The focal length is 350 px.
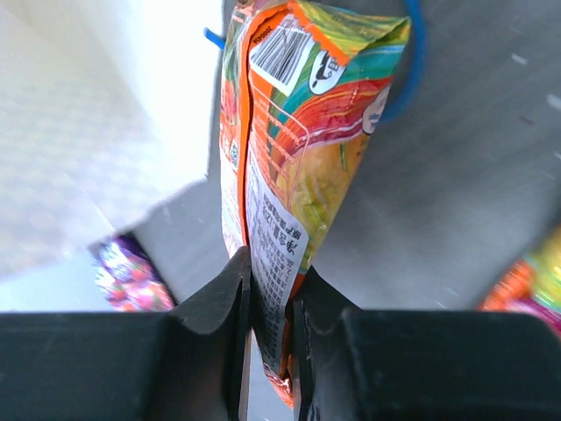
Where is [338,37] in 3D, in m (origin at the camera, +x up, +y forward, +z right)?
(0.040, 0.077, 0.014)

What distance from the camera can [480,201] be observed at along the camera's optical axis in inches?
5.33

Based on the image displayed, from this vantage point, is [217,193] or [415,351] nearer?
[415,351]

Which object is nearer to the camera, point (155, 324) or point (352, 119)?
point (155, 324)

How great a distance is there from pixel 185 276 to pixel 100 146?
0.584 ft

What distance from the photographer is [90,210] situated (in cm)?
23.1

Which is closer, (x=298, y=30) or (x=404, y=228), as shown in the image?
(x=298, y=30)

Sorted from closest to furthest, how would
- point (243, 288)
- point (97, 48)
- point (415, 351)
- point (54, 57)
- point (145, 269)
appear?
point (415, 351) → point (243, 288) → point (97, 48) → point (54, 57) → point (145, 269)

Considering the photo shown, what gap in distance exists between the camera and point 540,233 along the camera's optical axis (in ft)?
0.413

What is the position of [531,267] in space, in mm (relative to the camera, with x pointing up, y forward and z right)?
(-19, 126, 95)

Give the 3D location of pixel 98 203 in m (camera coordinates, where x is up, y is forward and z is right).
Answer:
(0.007, 0.236, -0.122)

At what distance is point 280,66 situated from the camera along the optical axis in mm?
86

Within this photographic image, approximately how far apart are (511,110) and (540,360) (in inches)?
4.38

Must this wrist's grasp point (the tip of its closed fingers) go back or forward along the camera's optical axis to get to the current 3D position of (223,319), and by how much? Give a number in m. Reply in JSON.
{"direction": "back", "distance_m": 0.079}

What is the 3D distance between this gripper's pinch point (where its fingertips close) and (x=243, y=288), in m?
0.052

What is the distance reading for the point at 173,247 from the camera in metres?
0.372

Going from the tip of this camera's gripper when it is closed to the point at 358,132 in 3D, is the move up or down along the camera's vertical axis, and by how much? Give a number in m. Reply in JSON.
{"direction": "up", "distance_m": 0.036}

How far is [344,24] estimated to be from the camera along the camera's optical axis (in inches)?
3.21

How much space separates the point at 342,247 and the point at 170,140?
0.514ft

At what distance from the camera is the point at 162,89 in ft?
0.793

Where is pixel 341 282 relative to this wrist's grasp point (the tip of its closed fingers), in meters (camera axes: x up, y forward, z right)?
(-0.025, 0.065, 0.043)

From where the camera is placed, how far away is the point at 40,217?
0.214 meters

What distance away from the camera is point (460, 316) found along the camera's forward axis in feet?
0.112

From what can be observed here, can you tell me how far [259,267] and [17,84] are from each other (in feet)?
1.013

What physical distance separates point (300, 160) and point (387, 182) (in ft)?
0.299

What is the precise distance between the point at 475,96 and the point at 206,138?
0.543 ft

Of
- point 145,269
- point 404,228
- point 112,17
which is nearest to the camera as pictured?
point 404,228
